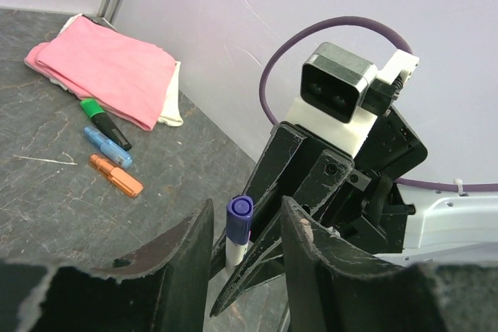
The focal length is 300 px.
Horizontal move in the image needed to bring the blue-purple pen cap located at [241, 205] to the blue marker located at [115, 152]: left.
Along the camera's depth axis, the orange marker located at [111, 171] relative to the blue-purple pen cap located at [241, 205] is farther.
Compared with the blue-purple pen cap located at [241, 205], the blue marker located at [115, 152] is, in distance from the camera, farther.
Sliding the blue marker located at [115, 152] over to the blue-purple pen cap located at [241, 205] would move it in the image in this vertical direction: down.
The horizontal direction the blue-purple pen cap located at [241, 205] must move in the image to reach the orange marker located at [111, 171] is left.
